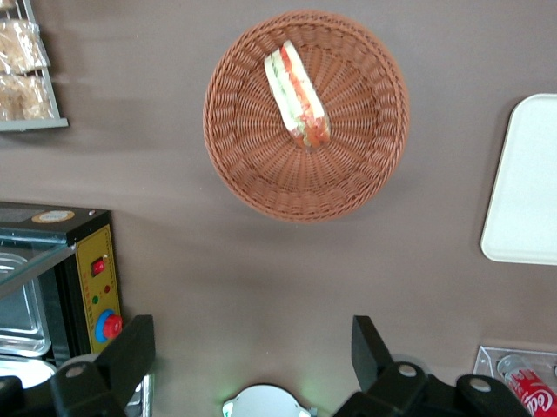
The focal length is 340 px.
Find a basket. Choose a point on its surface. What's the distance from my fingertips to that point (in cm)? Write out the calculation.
Where the fingertips would meet: at (255, 321), depth ≈ 16.3 cm
Basket: at (261, 156), depth ≈ 54.3 cm
Forward = object depth − fingertip depth = 54.3 − 16.3 = 38.0 cm
Right of the fingertips ≈ -1.9 cm
Down from the fingertips ≈ -14.3 cm
Total distance = √(forward² + right² + down²) = √(38.0² + (-1.9)² + (-14.3)²) = 40.6 cm
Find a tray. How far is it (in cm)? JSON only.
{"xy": [524, 182], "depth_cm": 52.3}
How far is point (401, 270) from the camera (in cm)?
59.1
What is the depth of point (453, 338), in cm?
62.4
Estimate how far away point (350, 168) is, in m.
0.54
